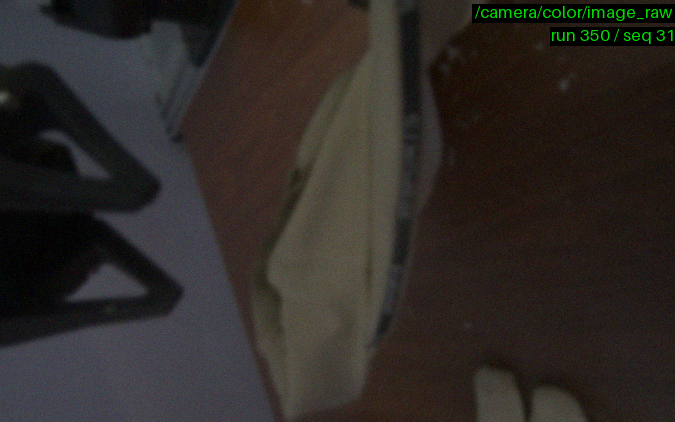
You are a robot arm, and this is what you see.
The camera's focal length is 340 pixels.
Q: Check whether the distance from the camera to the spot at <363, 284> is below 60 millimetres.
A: No
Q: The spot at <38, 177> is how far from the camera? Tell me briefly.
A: About 142 millimetres.
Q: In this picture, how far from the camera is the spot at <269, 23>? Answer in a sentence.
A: It's roughly 368 millimetres from the lens.
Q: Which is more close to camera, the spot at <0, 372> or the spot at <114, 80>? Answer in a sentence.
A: The spot at <0, 372> is the nearer one.
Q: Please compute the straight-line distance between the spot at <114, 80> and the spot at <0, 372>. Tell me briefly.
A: About 433 millimetres apart.
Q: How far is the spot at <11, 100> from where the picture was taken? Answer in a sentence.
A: It's about 154 millimetres away.
